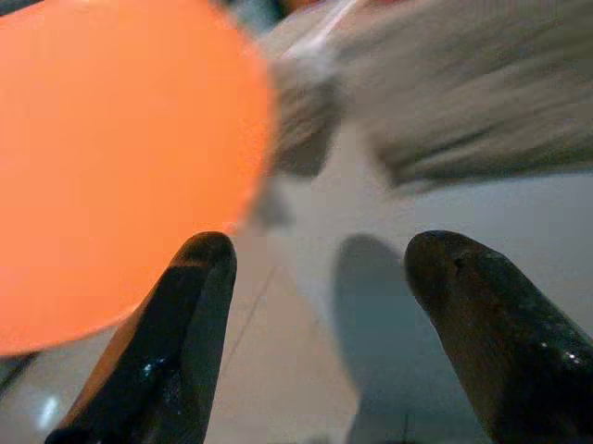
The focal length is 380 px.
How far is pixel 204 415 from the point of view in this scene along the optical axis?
7.2cm

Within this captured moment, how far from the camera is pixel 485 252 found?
0.078 meters

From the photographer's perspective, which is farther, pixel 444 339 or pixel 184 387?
pixel 444 339

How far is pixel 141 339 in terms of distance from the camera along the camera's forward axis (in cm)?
6.1

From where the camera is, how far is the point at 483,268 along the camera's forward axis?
7.3 centimetres

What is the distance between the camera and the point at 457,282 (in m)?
0.077

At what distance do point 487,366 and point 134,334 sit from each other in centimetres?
6.3

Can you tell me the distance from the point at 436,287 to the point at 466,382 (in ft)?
0.068

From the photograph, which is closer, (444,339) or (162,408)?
(162,408)

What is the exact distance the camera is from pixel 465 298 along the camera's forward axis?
2.90 inches

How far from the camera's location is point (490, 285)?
7.0cm

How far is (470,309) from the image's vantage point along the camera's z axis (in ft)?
0.237

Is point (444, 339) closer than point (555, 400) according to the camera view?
No

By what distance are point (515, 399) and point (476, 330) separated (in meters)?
0.013

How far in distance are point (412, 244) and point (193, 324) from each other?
0.198ft

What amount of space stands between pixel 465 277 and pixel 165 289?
5.9cm

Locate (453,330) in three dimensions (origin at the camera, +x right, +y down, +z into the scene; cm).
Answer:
(3.4, 2.5, 8.0)

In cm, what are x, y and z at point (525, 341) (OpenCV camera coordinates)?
(3.7, 2.0, 6.0)

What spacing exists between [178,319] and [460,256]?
5.8 centimetres

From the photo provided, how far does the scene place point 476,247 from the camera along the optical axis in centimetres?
8.1

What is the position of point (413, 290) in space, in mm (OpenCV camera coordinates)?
(32, 21, 102)
